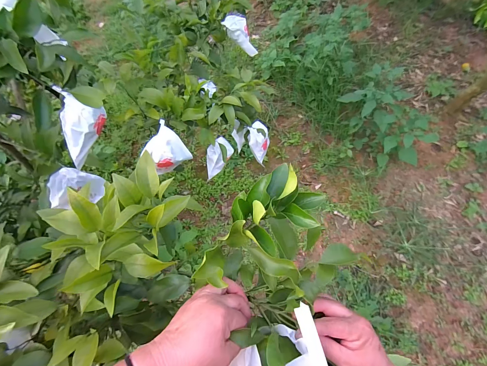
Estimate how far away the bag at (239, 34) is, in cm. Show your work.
Edges: (229, 13), (253, 56)
True span ≈ 18.7 cm
Apparent span = √((253 − 229)² + (56 − 13)²) = 49 px
Focal length ≈ 260 px
Distance = focal length × true span / apparent span = 260 × 18.7 / 49 = 99.2 cm
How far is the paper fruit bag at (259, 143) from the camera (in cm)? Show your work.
Edges: (257, 120), (263, 166)
True span ≈ 17.9 cm
Apparent span = √((263 − 257)² + (166 − 120)²) = 46 px
Distance = focal length × true span / apparent span = 260 × 17.9 / 46 = 101.2 cm
